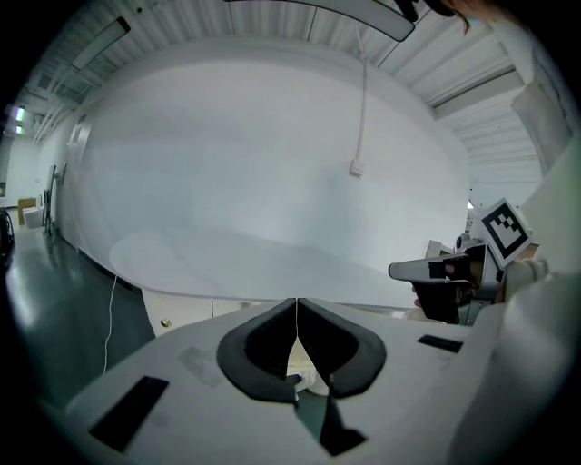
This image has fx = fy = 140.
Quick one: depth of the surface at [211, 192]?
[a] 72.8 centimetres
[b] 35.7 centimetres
a

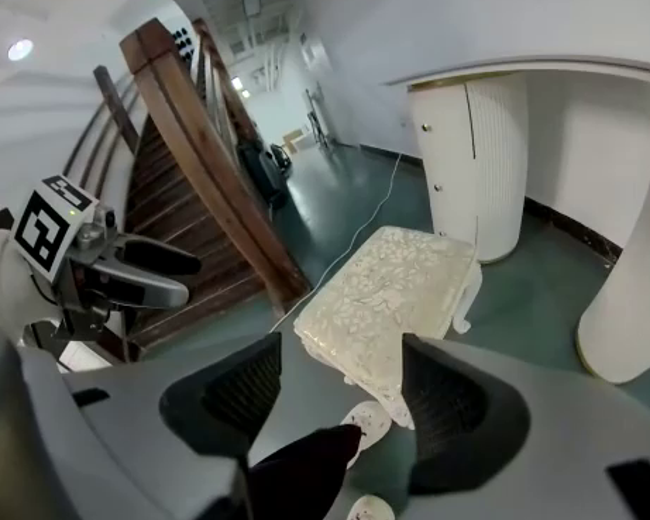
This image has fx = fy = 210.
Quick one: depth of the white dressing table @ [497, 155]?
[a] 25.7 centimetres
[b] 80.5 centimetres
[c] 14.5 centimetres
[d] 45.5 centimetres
d

